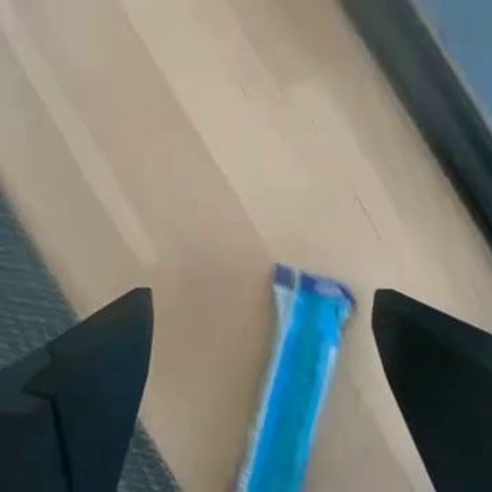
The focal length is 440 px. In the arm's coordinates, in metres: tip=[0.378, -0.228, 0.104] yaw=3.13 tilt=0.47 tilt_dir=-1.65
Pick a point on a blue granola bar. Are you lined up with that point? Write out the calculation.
Blue granola bar: at (299, 368)
Where the gripper would land: (234, 308)
Gap right in the picture ≈ 0.028 m
Gap up in the picture ≈ -0.027 m
Picture right, in the arm's axes = (cos(yaw), sin(yaw)) = (cos(3.13), sin(3.13)) = (-1.000, 0.012)
Picture up, in the arm's axes = (-sin(yaw), cos(yaw)) = (-0.012, -1.000)
Move = gap right · picture right + gap up · picture up = 0.028 · (-1.000, 0.012) + (-0.027) · (-0.012, -1.000) = (-0.028, 0.027) m
New position = tip + move = (0.378, -0.228) + (-0.028, 0.027) = (0.350, -0.201) m
Length of the move = √((-0.028)² + 0.027²) = 0.039 m
Lined up (within 0.02 m)? 0.039 ≥ 0.02, so no
